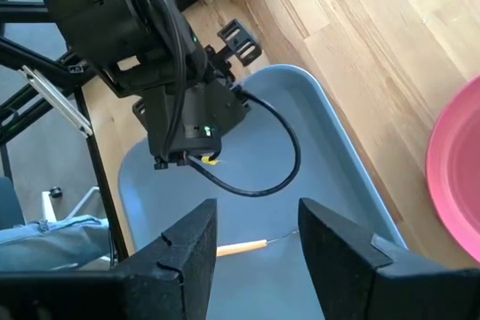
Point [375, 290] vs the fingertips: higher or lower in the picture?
lower
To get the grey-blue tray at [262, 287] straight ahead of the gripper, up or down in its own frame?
down
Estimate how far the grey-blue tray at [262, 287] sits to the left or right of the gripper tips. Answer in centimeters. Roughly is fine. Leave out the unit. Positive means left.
-3
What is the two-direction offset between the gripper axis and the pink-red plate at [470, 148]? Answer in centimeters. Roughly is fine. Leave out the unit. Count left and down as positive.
-26, 4
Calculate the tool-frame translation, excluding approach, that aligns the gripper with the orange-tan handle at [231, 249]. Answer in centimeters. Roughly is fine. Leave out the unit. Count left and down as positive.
1, 21
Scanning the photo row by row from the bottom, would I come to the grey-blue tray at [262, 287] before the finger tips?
yes
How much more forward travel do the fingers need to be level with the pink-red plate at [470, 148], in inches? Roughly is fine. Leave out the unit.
8
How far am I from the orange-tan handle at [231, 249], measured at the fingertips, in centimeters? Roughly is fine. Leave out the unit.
33
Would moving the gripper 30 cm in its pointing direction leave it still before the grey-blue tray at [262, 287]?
no
